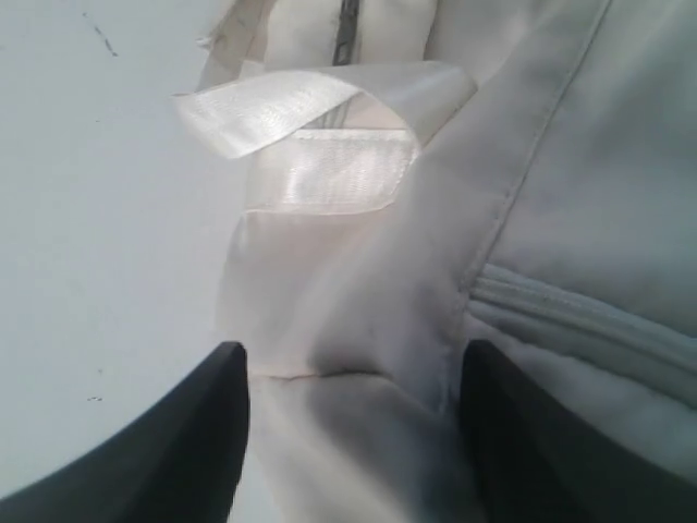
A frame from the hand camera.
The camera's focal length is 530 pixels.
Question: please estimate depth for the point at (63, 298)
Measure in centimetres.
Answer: 31.4 cm.

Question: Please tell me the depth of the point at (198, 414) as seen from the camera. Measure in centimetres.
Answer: 8.7 cm.

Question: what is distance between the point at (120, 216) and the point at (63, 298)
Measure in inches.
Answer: 2.2 in.

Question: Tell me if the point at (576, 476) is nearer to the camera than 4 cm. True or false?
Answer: False.

